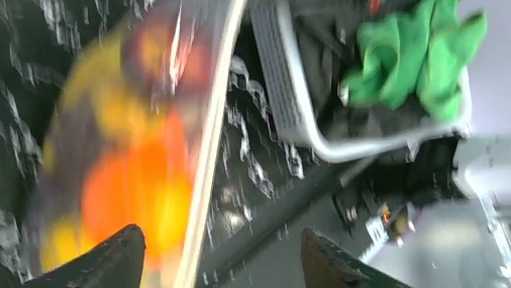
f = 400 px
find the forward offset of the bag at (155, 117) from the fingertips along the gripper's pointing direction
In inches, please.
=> 3.6 inches
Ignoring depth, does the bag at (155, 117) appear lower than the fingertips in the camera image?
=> no
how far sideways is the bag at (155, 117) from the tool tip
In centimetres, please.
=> 4.2 centimetres left
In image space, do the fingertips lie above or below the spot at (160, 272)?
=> above
